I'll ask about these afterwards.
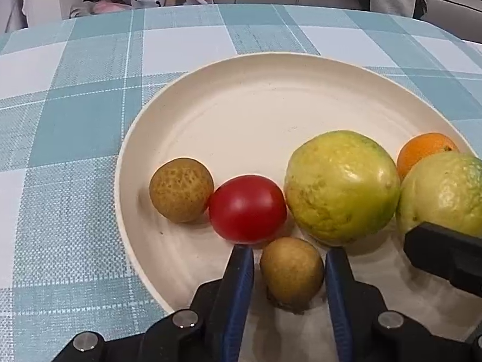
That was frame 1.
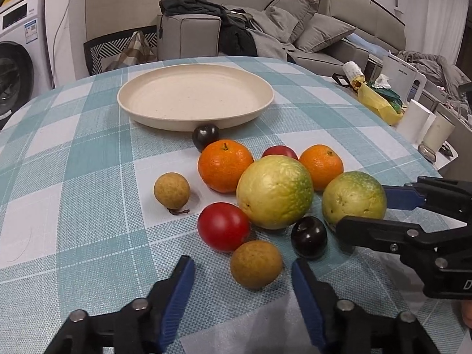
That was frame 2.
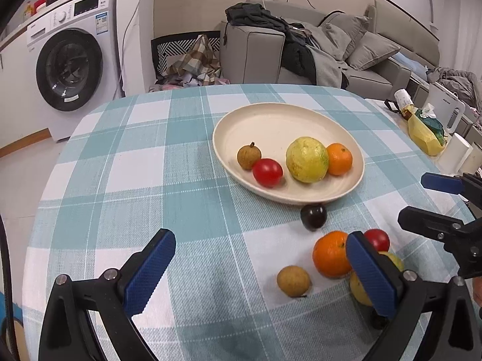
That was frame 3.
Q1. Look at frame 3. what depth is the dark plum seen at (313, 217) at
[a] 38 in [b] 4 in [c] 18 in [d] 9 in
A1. d

